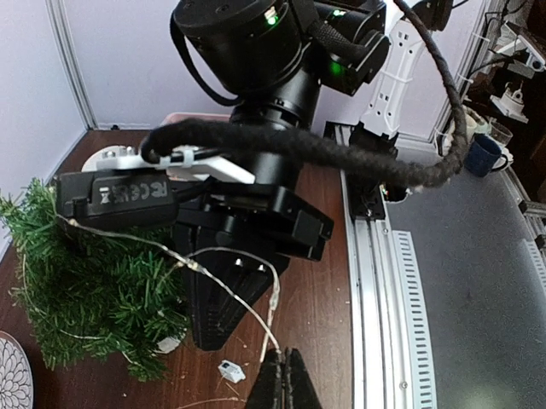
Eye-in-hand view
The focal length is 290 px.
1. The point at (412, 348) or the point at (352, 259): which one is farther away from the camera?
point at (352, 259)
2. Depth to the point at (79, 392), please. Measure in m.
0.291
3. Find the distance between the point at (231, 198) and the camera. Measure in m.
0.152
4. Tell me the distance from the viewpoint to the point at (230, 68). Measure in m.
0.137
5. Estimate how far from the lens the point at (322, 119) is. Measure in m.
0.723
